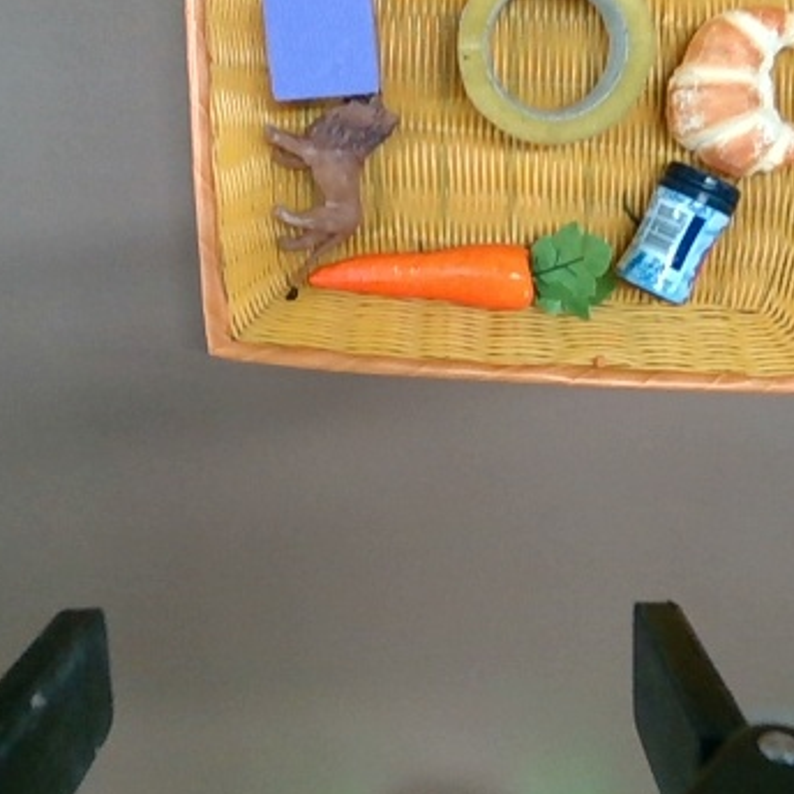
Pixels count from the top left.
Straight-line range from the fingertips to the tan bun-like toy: 42.6 cm.
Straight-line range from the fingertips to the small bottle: 41.5 cm.
